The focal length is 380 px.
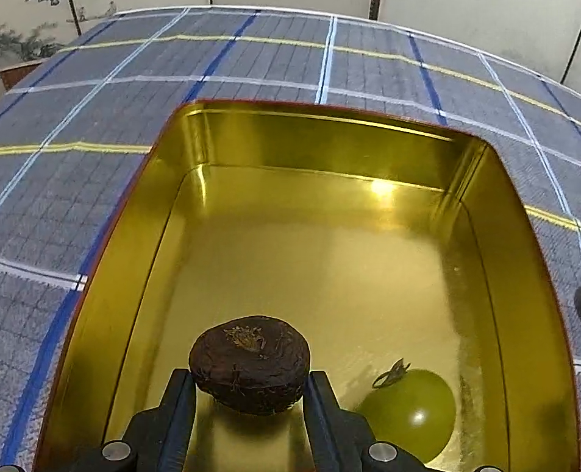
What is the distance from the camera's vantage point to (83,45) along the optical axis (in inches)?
15.16

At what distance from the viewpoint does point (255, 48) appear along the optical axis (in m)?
0.357

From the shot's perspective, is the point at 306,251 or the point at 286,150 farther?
the point at 286,150

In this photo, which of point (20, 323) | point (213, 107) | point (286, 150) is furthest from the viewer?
point (286, 150)

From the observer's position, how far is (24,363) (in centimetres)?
13.6

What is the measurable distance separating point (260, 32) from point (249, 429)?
0.409 metres

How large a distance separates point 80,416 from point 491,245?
206 millimetres

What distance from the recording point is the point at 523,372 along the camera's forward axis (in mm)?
134

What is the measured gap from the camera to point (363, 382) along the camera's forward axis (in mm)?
147

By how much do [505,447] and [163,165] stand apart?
0.680ft

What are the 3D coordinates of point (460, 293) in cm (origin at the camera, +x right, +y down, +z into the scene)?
(9.0, 2.7, 18.0)

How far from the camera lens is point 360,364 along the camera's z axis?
153 millimetres

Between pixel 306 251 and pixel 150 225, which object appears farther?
pixel 306 251

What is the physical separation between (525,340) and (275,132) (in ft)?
0.538

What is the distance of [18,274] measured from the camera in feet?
0.549

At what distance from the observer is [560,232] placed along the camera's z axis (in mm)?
219

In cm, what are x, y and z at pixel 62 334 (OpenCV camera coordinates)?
(-10.8, 4.5, 14.9)

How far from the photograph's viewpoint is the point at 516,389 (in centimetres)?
13.6

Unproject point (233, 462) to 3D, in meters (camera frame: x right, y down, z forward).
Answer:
(-0.020, 0.086, 0.122)

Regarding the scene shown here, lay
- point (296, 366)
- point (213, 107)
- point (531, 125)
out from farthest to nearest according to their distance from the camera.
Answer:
point (531, 125), point (213, 107), point (296, 366)

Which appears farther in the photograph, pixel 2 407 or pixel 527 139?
pixel 527 139

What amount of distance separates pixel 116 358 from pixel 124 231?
2.04 inches

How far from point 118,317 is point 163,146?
0.271ft
